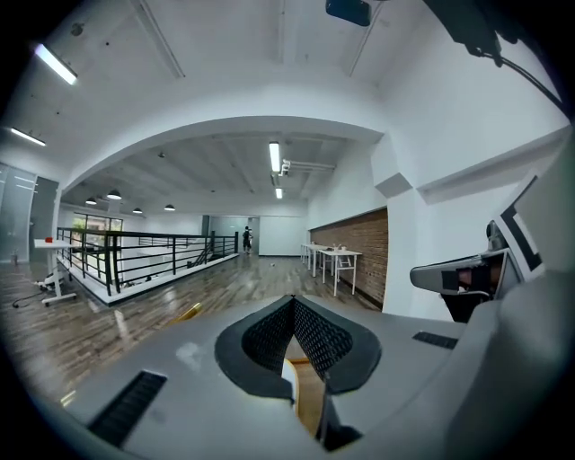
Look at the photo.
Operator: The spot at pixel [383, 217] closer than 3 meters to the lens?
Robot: yes
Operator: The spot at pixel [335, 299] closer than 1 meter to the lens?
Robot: no
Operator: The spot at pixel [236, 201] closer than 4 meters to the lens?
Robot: no
